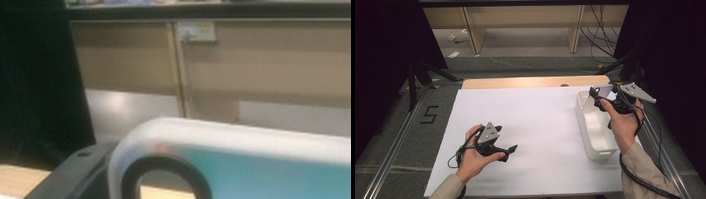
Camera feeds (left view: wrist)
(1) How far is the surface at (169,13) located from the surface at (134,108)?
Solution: 123 centimeters.
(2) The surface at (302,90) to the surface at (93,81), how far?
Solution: 104 centimeters.
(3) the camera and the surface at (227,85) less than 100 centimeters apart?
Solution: No.
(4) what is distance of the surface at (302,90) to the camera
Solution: 162 centimeters.
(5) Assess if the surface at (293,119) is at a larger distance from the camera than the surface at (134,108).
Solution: No.
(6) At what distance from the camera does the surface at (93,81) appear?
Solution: 209 centimeters.
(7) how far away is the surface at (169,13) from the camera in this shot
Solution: 165 centimeters.
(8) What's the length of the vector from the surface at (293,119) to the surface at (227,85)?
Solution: 62 centimeters.
